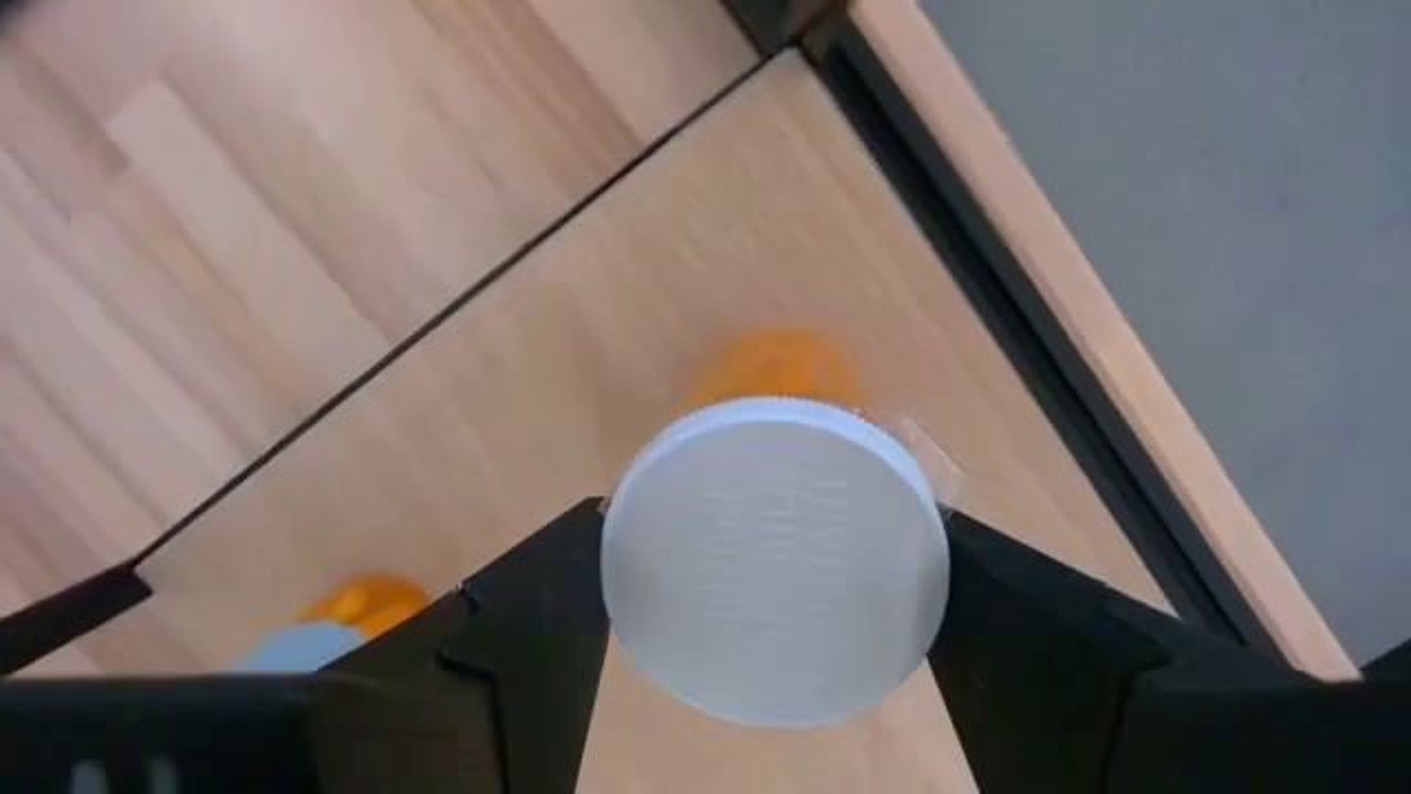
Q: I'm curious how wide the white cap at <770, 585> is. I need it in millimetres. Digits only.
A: 45
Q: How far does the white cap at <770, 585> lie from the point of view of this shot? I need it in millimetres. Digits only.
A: 92
